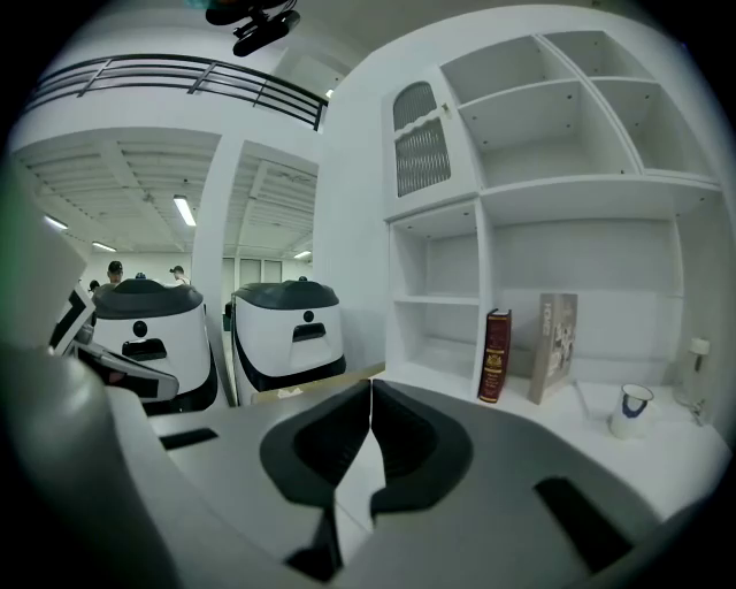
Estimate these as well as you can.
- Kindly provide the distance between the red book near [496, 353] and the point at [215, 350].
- Roughly 1.67 m.
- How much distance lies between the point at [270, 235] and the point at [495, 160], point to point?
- Roughly 5.07 m.
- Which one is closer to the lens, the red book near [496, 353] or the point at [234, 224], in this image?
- The red book near [496, 353].
